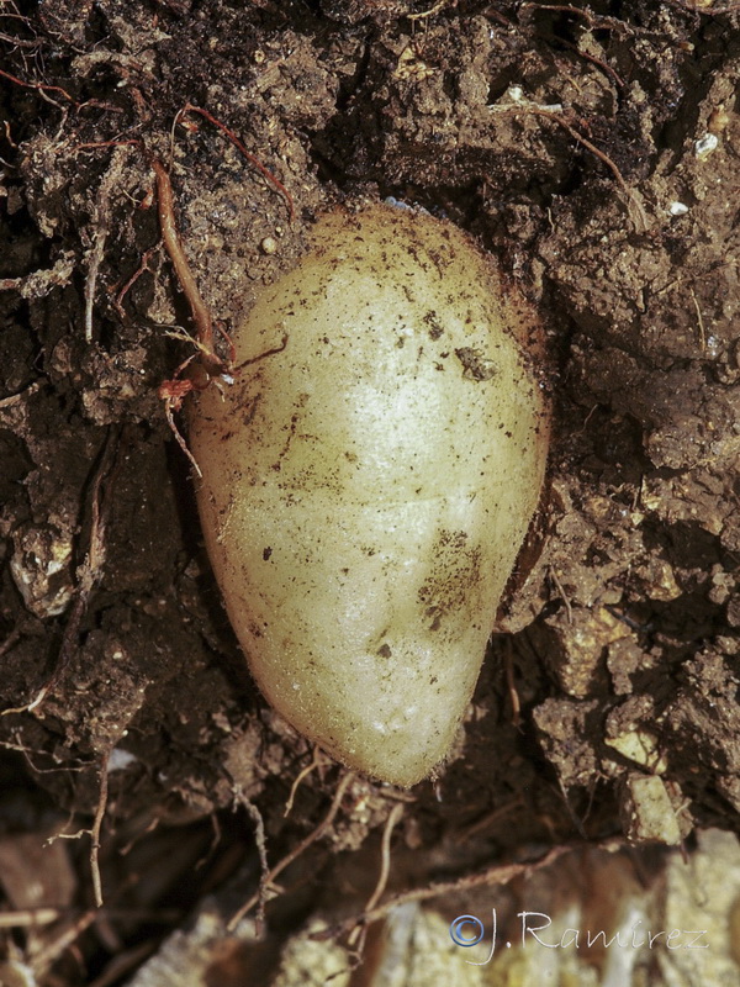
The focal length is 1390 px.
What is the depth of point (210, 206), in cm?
11.2
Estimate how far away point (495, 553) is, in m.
0.120
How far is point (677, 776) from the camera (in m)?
0.132
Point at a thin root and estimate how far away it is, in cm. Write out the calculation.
Pixel: (242, 151)
Edges: (188, 103), (295, 209)
Apparent span = √((295 - 188)² + (209 - 103)²) = 151 px
Actual span ≈ 1.2 cm
Depth = focal length · actual span / apparent span = 1390 · 1.2 / 151 = 11.0 cm
